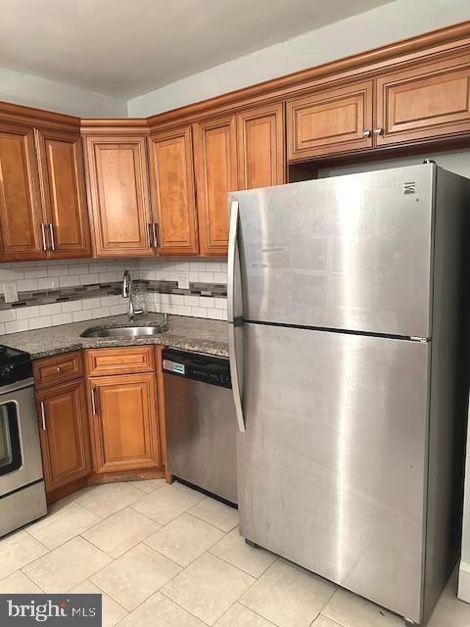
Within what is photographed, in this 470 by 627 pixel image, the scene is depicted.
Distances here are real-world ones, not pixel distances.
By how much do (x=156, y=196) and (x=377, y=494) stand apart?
2219mm

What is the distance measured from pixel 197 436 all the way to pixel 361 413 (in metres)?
1.16

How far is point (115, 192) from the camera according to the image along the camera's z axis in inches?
117

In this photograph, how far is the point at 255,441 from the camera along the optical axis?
204cm

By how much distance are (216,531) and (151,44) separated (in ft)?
8.83

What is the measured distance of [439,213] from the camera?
57.4 inches

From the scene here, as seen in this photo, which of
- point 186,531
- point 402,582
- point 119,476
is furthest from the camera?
point 119,476

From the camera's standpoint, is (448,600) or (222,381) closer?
(448,600)

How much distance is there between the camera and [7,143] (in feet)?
8.36

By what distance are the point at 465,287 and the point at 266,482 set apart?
1183 millimetres

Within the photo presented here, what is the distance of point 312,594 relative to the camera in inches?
75.1

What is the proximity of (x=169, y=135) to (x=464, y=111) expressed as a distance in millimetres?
1727

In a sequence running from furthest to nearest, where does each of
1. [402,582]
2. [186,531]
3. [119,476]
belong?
[119,476]
[186,531]
[402,582]

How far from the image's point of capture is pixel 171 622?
1.78 meters

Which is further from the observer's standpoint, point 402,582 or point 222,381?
point 222,381

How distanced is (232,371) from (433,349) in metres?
0.84

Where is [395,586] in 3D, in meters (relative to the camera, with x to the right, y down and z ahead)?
(0.60, 1.02, 1.69)

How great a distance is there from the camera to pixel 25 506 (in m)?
2.41

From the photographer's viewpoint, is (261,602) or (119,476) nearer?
(261,602)

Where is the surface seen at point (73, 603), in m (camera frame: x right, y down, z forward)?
(-0.68, 1.22, 1.89)

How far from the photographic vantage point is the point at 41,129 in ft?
8.80

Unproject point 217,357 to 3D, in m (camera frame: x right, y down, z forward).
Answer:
(-0.09, 0.23, 2.36)

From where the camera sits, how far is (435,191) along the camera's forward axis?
55.8 inches
